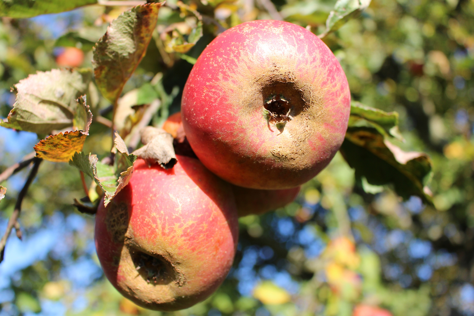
Question: Tell me how wide the red apple @ x=265, y=105 is.
Answer: I'd estimate 3.0 inches.

Question: How far back from the lens is the yellow leaf @ x=61, y=146?
Answer: Somewhere near 7.9 inches.

Question: Estimate depth: the green leaf @ x=386, y=162.
Answer: I'd estimate 10.6 inches.

